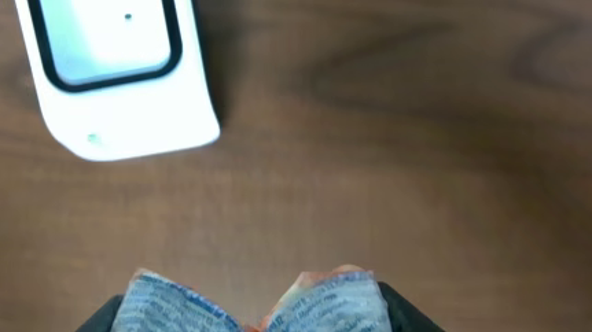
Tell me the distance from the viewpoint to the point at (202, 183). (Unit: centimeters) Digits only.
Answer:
27.5
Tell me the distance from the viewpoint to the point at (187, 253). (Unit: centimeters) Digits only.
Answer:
26.9
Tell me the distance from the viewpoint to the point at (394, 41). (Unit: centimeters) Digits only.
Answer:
29.2
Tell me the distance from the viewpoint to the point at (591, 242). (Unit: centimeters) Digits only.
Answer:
27.9
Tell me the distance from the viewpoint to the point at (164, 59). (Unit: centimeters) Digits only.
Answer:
21.4
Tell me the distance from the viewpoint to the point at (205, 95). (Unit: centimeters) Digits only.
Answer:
21.6
